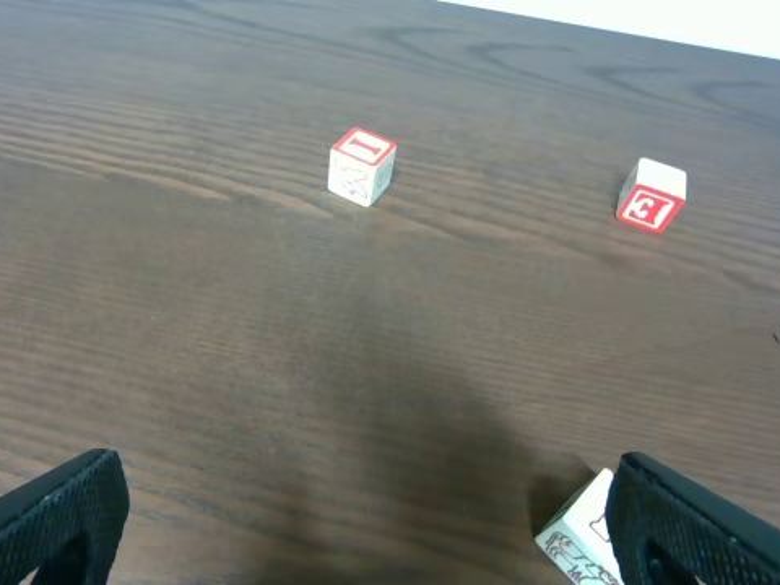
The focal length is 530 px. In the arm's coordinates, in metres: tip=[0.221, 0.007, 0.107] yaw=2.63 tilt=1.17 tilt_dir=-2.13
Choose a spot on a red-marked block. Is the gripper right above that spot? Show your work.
Red-marked block: pixel (652, 194)
Spot straight below the gripper: below the picture
Error right in the picture: about 0.185 m
Error up in the picture: about 0.218 m
Picture right, in the arm's axes = (cos(yaw), sin(yaw)) = (cos(2.63), sin(2.63)) = (-0.872, 0.490)
Picture up, in the arm's axes = (-sin(yaw), cos(yaw)) = (-0.490, -0.872)
Move = error right * picture right + error up * picture up = 0.185 * (-0.872, 0.490) + 0.218 * (-0.490, -0.872) = (-0.268, -0.099) m
Goal = tip + move = (0.221, 0.007) + (-0.268, -0.099) = (-0.047, -0.092) m
Length of the move = sqrt((-0.268)^2 + (-0.099)^2) = 0.286 m
Lined up (within 0.02 m)? 0.286 >= 0.02, so no
